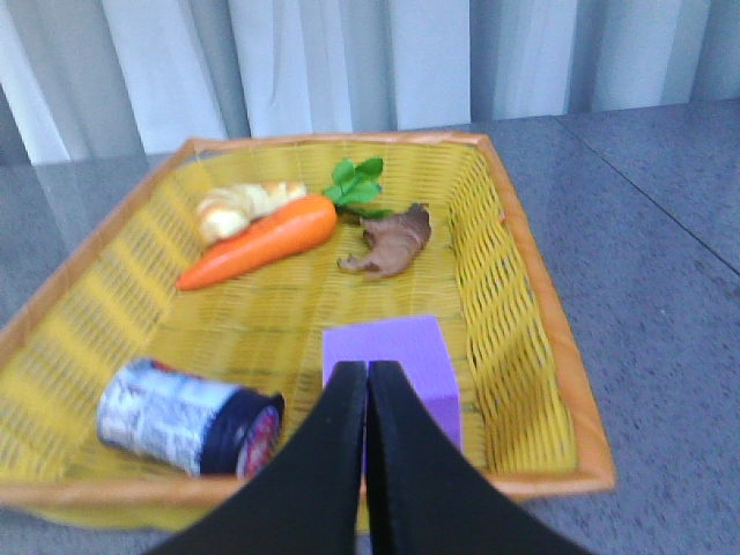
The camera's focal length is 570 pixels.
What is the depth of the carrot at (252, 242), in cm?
45.1
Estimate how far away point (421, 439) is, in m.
0.083
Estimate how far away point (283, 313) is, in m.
0.410
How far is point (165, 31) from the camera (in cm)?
62.8
